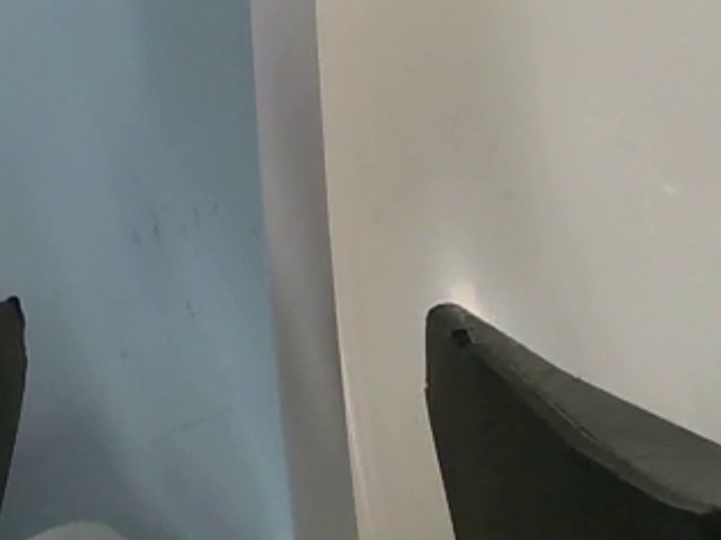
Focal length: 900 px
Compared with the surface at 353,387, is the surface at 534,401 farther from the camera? No
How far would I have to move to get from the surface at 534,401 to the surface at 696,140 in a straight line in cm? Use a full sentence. As the crow flies, the surface at 534,401 to the surface at 696,140 is 23.8cm.
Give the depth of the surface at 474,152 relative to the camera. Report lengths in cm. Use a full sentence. The depth at the surface at 474,152 is 30.7cm.
